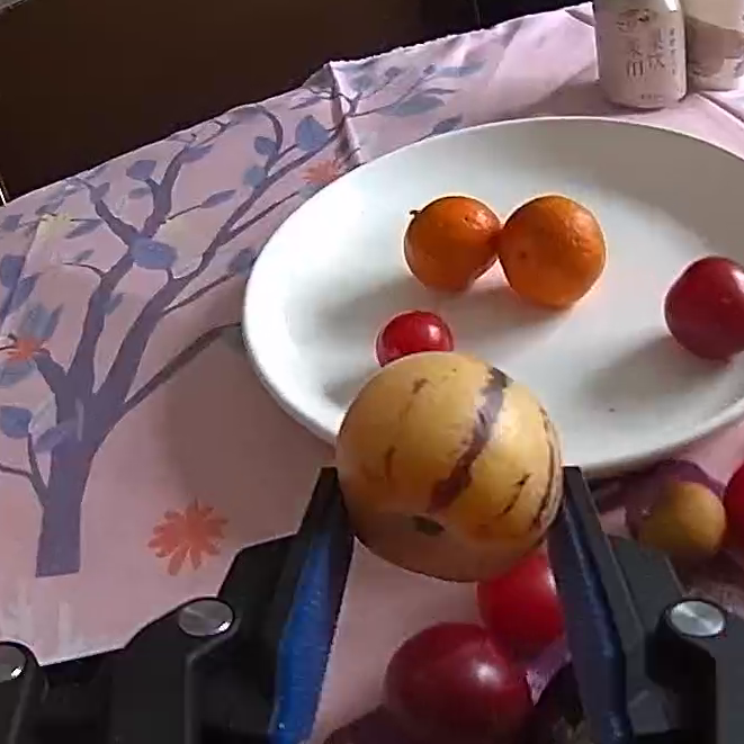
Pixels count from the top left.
If each object's y is its pixel distance from the top edge of the image, which is nearer zero, the red fruit at (454, 687) or the striped yellow round fruit at (447, 448)?
Answer: the striped yellow round fruit
If this photo were turned upside down, which would then appear higher in it: the red fruit at (454, 687) or the striped yellow round fruit at (447, 448)?
Answer: the red fruit
